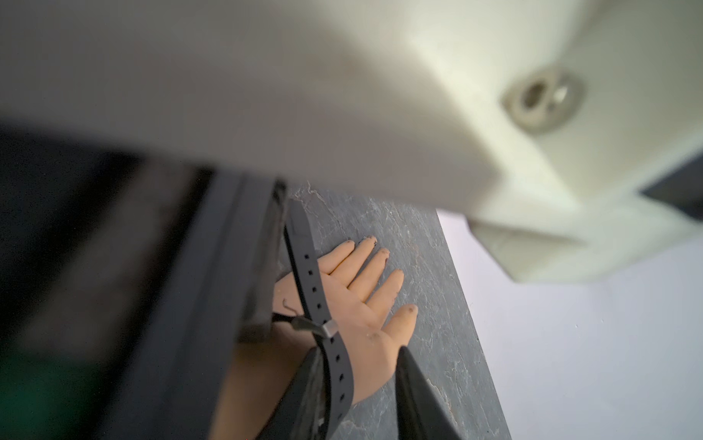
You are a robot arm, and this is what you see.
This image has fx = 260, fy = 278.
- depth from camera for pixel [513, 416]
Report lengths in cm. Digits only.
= 41.7
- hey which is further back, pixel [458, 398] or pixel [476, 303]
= pixel [476, 303]
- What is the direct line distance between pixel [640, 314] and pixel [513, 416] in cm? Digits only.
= 23.4
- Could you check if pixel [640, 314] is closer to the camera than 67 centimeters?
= Yep.
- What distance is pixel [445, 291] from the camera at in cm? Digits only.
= 37.0
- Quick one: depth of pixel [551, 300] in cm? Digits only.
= 36.6
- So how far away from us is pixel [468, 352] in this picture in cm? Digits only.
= 37.7
